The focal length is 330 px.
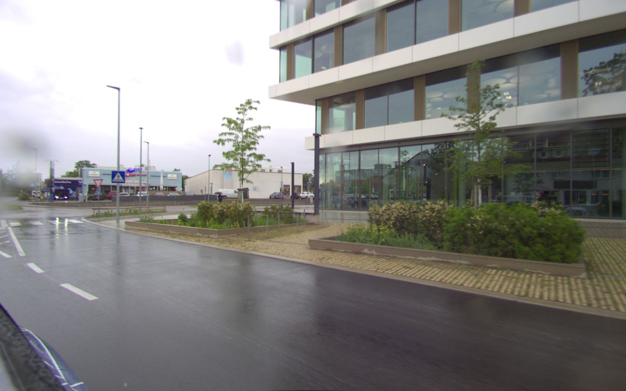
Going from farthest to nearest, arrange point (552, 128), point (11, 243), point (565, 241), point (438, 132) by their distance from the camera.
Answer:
point (438, 132), point (552, 128), point (11, 243), point (565, 241)

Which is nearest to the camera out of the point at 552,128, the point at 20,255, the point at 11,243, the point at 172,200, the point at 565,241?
the point at 565,241

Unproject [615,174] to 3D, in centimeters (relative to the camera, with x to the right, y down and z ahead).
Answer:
(3932, -247, 4164)

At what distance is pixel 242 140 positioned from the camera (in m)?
17.0

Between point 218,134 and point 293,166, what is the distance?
617 inches

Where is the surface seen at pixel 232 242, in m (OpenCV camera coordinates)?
(-2.40, 1.50, 10.40)

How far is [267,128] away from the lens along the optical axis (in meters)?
17.1

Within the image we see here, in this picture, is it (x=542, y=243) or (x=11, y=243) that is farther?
(x=11, y=243)

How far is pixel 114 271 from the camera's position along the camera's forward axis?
19.7 meters

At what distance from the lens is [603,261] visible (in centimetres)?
675

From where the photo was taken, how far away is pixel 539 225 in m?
6.39

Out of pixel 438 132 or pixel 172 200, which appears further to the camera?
pixel 172 200

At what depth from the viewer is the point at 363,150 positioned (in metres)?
25.2

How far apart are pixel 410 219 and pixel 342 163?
16253 millimetres

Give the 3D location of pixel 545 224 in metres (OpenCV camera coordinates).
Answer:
(4.64, 0.58, 6.36)

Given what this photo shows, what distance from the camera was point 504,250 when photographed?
665 cm

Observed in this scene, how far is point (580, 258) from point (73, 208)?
179 feet

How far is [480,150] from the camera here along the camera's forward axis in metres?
10.7

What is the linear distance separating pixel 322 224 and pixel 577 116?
14278 millimetres

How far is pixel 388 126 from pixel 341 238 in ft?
51.3

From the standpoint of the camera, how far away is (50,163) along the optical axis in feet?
163

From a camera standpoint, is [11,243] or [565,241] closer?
[565,241]

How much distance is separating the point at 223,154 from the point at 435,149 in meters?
42.7
